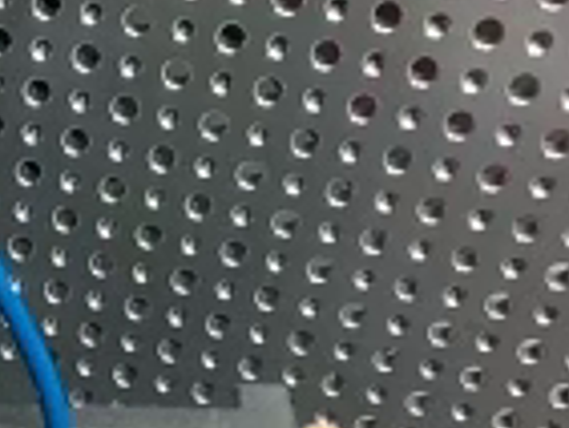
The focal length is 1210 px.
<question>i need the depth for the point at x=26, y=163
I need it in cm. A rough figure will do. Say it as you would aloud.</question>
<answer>Thirty-nine centimetres.</answer>
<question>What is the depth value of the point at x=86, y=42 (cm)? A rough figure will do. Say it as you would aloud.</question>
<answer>Thirty-seven centimetres.</answer>
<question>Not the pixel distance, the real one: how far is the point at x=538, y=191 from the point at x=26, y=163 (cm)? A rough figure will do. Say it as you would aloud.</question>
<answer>Sixteen centimetres.</answer>
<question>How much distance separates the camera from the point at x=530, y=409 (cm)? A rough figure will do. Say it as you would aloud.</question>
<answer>Forty-two centimetres.</answer>
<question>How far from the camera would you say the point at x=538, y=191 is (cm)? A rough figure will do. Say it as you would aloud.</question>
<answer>Thirty-nine centimetres.</answer>
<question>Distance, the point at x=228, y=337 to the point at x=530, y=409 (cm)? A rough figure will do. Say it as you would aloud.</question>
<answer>Ten centimetres.</answer>
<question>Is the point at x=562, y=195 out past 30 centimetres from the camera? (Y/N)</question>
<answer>Y.</answer>
